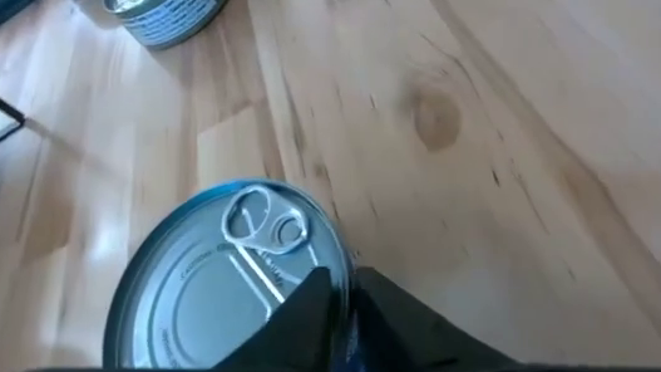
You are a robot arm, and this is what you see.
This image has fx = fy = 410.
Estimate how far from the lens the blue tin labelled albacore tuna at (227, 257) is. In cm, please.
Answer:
13.0cm
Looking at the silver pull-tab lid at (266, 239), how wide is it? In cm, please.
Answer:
1.9cm
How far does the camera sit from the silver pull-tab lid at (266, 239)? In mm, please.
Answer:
126mm
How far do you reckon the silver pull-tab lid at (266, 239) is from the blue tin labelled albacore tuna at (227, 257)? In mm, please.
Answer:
15mm
